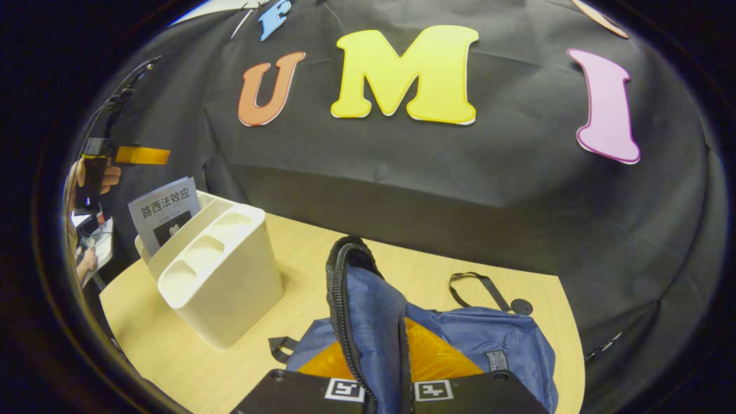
nearest to cam (the spot at column 498, row 267|the spot at column 409, row 332):
spot at column 409, row 332
which nearer the spot at column 487, row 200 vs the spot at column 241, row 96:
spot at column 487, row 200
the spot at column 418, row 178 camera distance (m):
0.480
